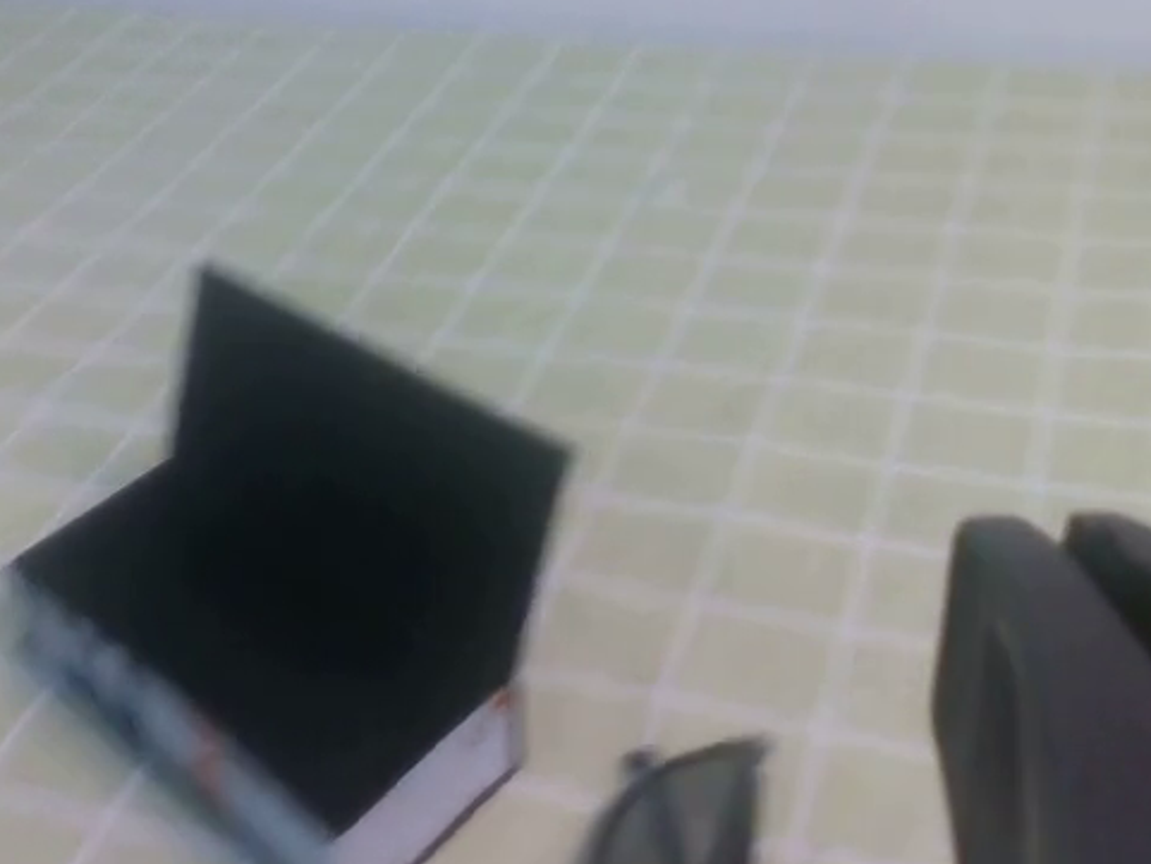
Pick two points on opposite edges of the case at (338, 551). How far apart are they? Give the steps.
Physical size ≈ 14.9 cm
Opposite edges: (180, 799), (444, 388)
Size in pixels = √((444 − 180)² + (799 − 388)²) = 488 px
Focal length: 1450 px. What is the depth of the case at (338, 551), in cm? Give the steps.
Distance from the camera = focal length × physical size / size in pixels = 1450 × 14.9 / 488 = 44.3 cm
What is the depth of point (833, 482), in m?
0.529
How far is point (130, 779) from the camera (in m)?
0.444
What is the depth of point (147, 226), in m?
0.744
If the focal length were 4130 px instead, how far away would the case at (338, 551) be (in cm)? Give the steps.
Distance from the camera = focal length × physical size / size in pixels = 4130 × 14.9 / 488 = 126.1 cm
